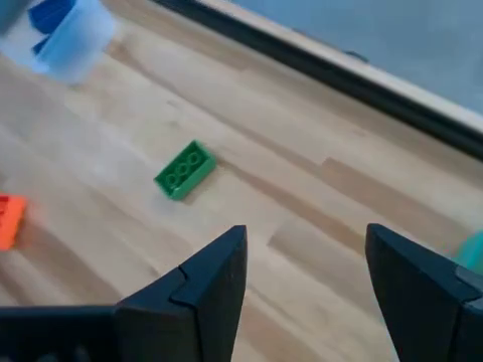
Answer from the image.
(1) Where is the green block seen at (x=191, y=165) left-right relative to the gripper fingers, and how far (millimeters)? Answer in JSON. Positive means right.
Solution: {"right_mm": -109}
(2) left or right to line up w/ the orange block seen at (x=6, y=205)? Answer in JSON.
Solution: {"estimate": "left"}
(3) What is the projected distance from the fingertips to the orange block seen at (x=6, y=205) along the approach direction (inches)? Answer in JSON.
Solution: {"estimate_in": 10.1}
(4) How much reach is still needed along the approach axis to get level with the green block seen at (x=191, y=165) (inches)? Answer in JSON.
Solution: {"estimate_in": 9.8}
